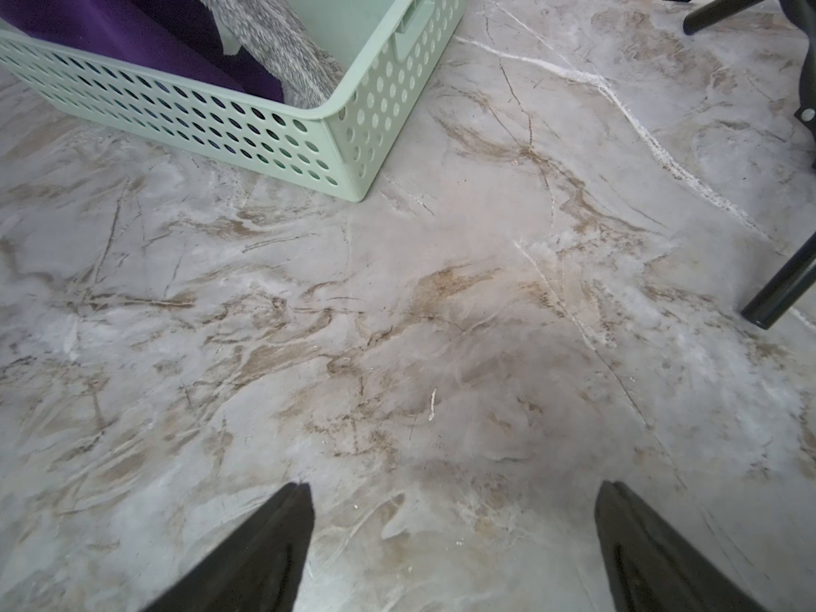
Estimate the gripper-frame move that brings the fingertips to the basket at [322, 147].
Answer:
Left 0.083 m, then up 0.074 m, then forward 0.161 m
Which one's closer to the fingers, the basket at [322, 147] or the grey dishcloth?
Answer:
The basket
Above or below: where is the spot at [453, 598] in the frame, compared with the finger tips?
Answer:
Below
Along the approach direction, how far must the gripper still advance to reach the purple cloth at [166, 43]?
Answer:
0.207 m
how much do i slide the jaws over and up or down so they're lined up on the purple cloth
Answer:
Left 0.193 m, then up 0.130 m
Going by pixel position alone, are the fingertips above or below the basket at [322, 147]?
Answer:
Below
